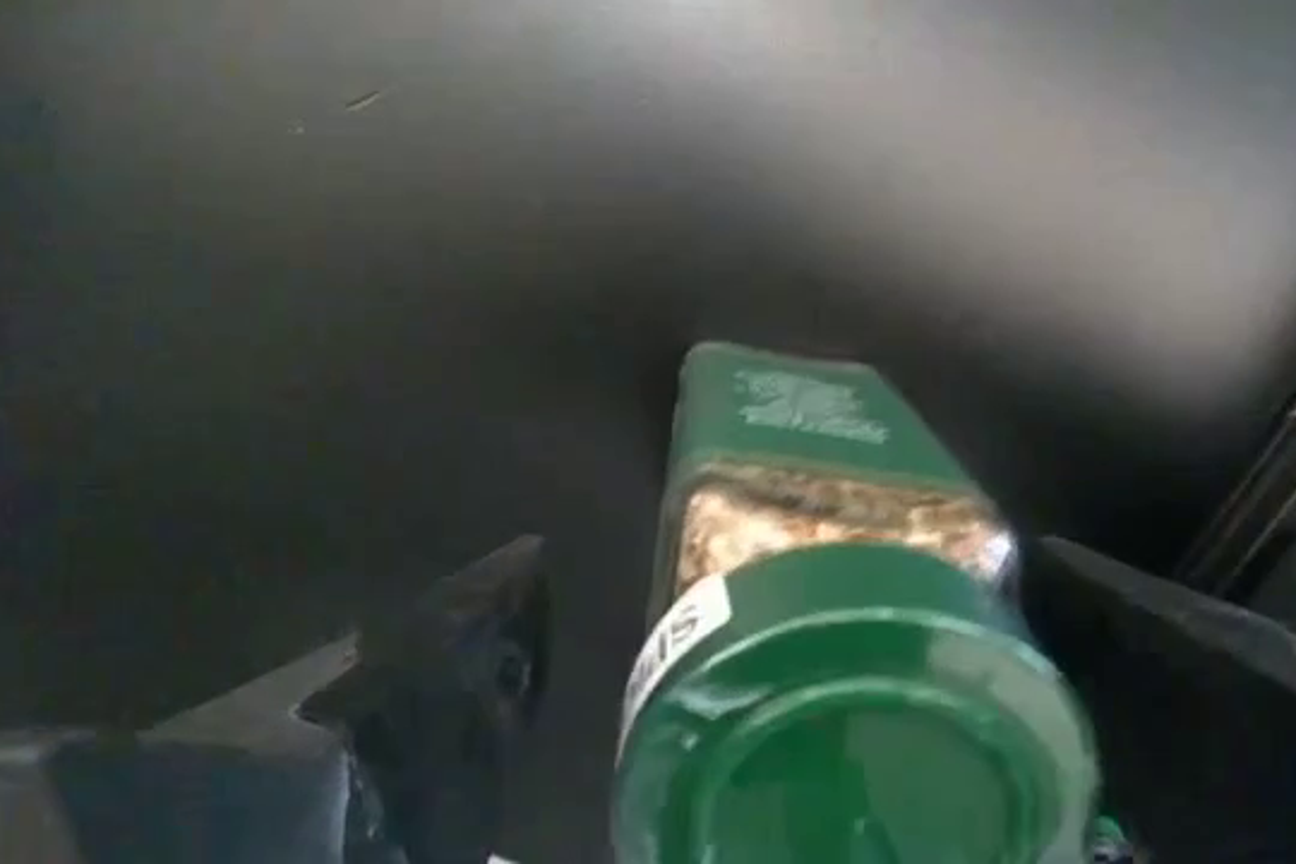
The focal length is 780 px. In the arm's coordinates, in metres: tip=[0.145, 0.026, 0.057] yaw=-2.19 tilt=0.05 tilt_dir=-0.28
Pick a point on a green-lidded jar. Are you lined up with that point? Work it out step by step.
Green-lidded jar: at (843, 699)
Spot straight below the gripper: (798, 569)
Error right in the image ≈ 0.001 m
Error up in the image ≈ 0.007 m, after correcting for the viewing angle (in raw pixels, the point is below the landing spot)
Image right, in the arm's axes = (cos(yaw), sin(yaw)) = (cos(-2.19), sin(-2.19)) = (-0.580, -0.814)
Image up, in the arm's axes = (-sin(yaw), cos(yaw)) = (0.814, -0.580)
Move = error right * image right + error up * image up = 0.001 * (-0.580, -0.814) + 0.007 * (0.814, -0.580) = (0.005, -0.005) m
Goal = tip + move = (0.145, 0.026) + (0.005, -0.005) = (0.150, 0.021) m
Length of the move = sqrt(0.005^2 + (-0.005)^2) = 0.007 m
Lined up (within 0.02 m)? 0.007 < 0.02, so yes
